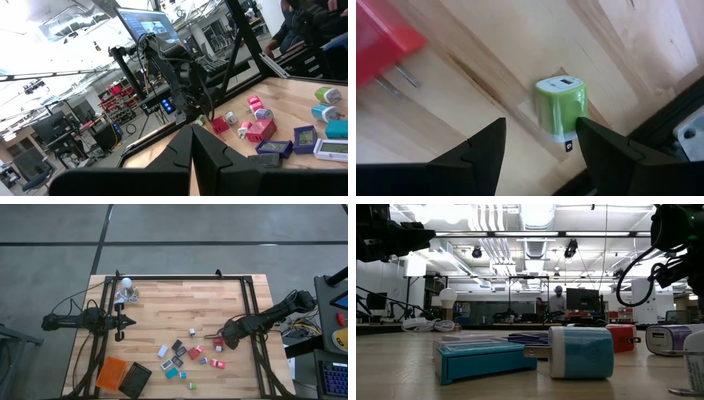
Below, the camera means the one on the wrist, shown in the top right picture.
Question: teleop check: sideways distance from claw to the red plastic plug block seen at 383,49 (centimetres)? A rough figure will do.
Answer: 7 cm left

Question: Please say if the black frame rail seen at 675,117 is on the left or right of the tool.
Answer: right

